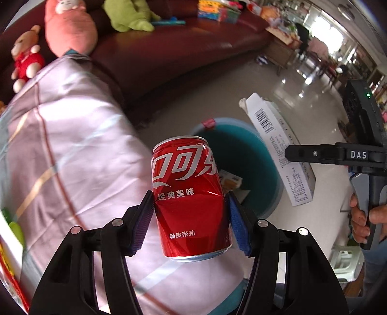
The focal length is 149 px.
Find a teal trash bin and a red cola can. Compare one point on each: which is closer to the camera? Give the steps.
Teal trash bin: pixel (244, 155), depth ~ 39.1 cm
Red cola can: pixel (187, 193), depth ~ 10.1 cm
Compare the depths: 10.1 < 39.1
Closer to the camera: red cola can
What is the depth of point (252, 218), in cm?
8.0
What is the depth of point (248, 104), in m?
0.163
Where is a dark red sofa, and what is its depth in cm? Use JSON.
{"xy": [169, 48], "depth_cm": 49.2}
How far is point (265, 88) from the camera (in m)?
1.195
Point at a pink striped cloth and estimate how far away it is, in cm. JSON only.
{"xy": [67, 145], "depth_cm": 17.8}
